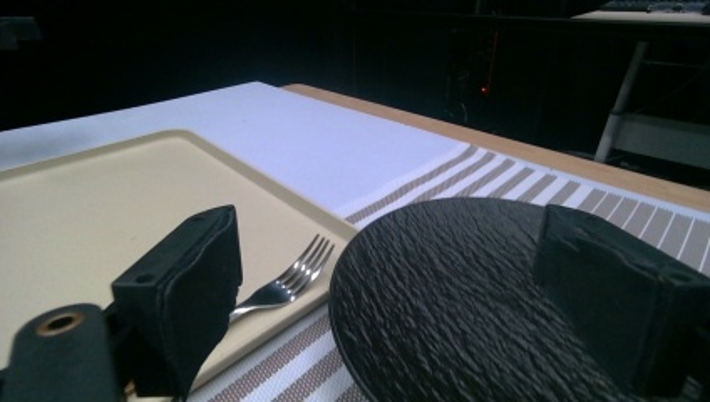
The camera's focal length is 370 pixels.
Relative to the plate at pixel (469, 302), the surface at (297, 34) is further back by 99 centimeters.
When the surface at (243, 208) and the surface at (474, 36) are compared by distance to the camera, the closer is the surface at (243, 208).
The estimated depth of the surface at (129, 211) from the camera is 33 centimeters.
